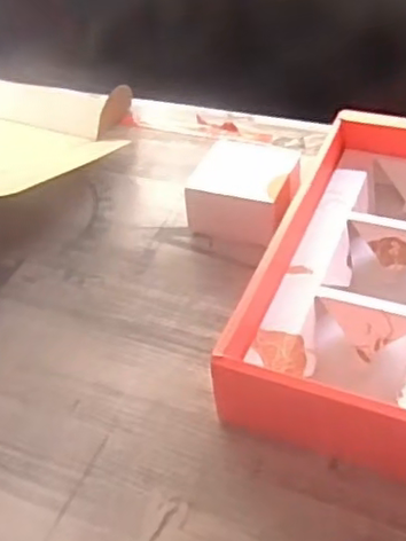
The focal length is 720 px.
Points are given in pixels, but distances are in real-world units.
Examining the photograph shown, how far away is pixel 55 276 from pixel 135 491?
0.235 m

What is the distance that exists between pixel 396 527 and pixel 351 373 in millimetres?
116

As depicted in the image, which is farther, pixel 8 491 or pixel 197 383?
pixel 197 383

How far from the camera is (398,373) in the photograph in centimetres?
54.9

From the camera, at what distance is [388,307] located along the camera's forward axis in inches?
21.71

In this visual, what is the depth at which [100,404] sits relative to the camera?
1.825 ft

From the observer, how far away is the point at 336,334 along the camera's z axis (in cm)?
56.6

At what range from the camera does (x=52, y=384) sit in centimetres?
57.5

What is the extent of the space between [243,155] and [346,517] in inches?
13.70

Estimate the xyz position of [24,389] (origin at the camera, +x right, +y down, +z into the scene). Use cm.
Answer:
(-14.1, 9.3, 57.5)

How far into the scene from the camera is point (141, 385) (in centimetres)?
56.4

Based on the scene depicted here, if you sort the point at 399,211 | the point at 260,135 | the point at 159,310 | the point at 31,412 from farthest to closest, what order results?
the point at 260,135, the point at 399,211, the point at 159,310, the point at 31,412

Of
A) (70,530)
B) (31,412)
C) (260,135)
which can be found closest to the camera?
(70,530)

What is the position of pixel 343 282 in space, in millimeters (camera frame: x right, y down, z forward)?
(119, 9, 615)

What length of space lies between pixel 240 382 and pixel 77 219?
0.300 meters

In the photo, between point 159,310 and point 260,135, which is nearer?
point 159,310

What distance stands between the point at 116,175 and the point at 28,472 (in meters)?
0.361

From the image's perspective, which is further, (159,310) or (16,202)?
(16,202)

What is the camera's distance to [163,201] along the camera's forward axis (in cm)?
73.6

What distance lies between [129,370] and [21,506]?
0.421 ft

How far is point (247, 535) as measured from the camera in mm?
475

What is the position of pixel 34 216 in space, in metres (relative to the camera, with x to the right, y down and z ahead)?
(-0.171, -0.056, 0.722)

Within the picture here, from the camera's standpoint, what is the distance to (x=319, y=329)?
0.566m
